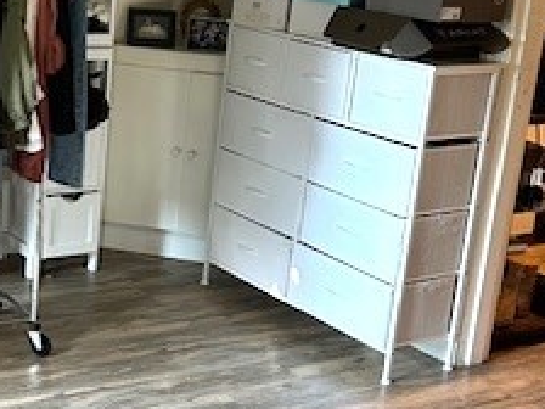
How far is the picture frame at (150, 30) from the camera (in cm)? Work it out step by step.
Edge pixels: (125, 27), (176, 27)
Actual size ≈ 21.1 cm
Apparent size = 176 - 125 = 51 px
Focal length ≈ 1160 px
Distance = focal length × actual size / apparent size = 1160 × 21.1 / 51 = 479.9 cm
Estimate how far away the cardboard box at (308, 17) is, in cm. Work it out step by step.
Edge pixels: (289, 2), (335, 10)
Actual size ≈ 16.6 cm
Apparent size = √((335 - 289)² + (10 - 2)²) = 47 px
Distance = focal length × actual size / apparent size = 1160 × 16.6 / 47 = 409.7 cm
